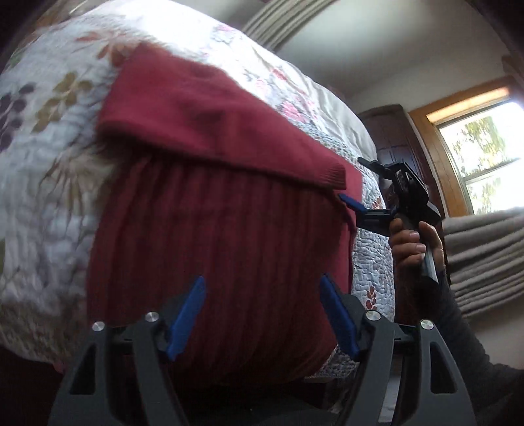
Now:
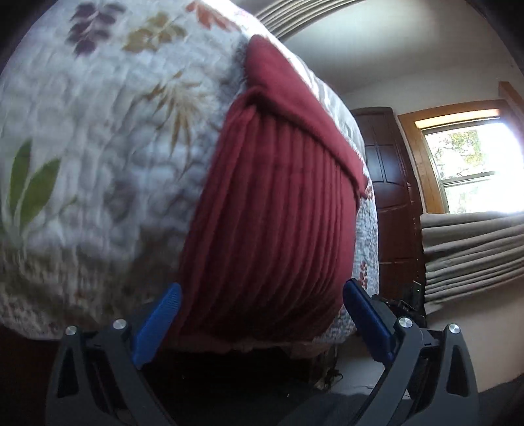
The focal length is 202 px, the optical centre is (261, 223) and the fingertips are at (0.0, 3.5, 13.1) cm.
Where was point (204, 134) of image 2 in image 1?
[98, 199]
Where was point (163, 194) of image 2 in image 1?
[64, 265]
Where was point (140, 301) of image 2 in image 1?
[78, 346]
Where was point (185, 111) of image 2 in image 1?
[78, 180]
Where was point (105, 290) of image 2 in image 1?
[54, 333]
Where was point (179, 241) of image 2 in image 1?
[84, 304]
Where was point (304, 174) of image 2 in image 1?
[216, 212]
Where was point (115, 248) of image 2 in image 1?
[47, 306]
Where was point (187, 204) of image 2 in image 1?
[85, 273]
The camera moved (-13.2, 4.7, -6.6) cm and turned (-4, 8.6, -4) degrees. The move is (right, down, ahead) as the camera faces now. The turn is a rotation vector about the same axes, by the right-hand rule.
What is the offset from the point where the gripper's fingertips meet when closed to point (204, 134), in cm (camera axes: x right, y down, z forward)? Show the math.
In image 1: (98, 199)
Lens distortion: too large to triangulate
Depth by eye: about 19.7 cm
Right of the camera: about -6.2 cm
Down from the camera: about -9.5 cm
Offset = (right, down, depth) - fingertips = (-6.2, -9.5, 19.7) - (0.0, 3.5, 13.1) = (-6.2, -13.0, 6.6) cm
Would the fingertips close on that exact spot? no
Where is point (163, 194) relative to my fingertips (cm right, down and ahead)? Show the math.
In image 1: (64, 265)
Lens distortion: too large to triangulate
Depth by eye: about 16.5 cm
Right of the camera: about -8.9 cm
Down from the camera: about -2.6 cm
Offset = (right, down, depth) - fingertips = (-8.9, -2.6, 16.5) - (0.0, 3.5, 13.1) = (-8.9, -6.1, 3.4) cm
Would the fingertips close on that exact spot? no
